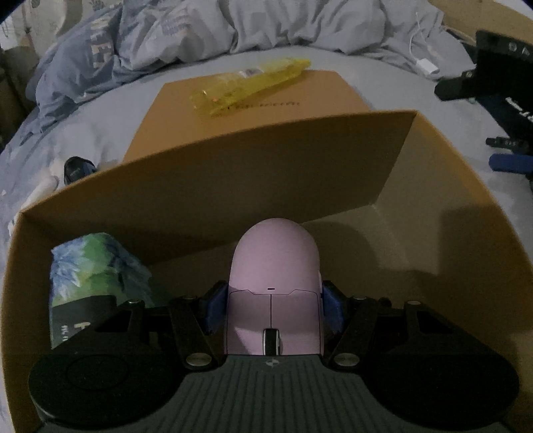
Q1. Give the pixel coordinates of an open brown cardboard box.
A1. [233, 173]

